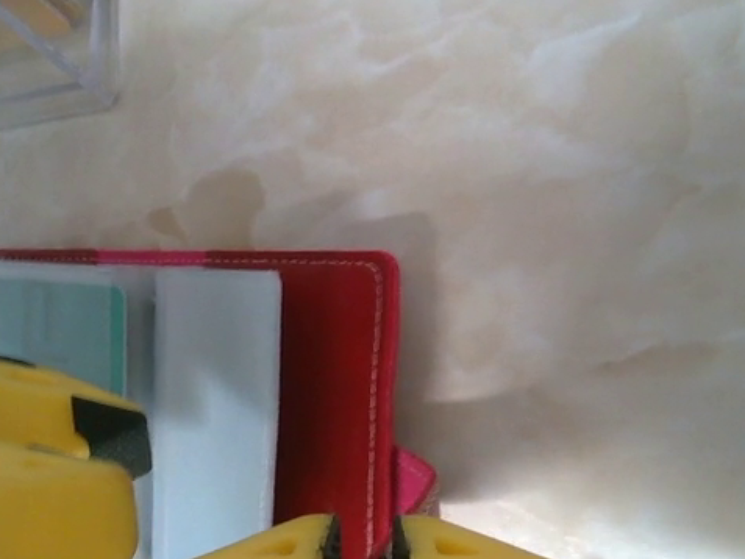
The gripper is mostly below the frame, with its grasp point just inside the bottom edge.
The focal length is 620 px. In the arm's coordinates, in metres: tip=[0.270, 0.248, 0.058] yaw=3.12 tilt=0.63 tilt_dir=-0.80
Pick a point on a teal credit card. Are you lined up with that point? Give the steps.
Teal credit card: pixel (61, 331)
Going straight down, the gripper lands at: (466, 467)
Error right in the image ≈ -0.114 m
Error up in the image ≈ 0.029 m
Image right, in the arm's axes = (cos(yaw), sin(yaw)) = (cos(3.12), sin(3.12)) = (-1.000, 0.022)
Image up, in the arm's axes = (-sin(yaw), cos(yaw)) = (-0.022, -1.000)
Move = error right · image right + error up · image up = -0.114 · (-1.000, 0.022) + 0.029 · (-0.022, -1.000) = (0.113, -0.032) m
New position = tip + move = (0.270, 0.248) + (0.113, -0.032) = (0.383, 0.216) m
Distance to move = √(0.113² + (-0.032)²) = 0.117 m
Lined up (within 0.02 m)? 0.117 ≥ 0.02, so no
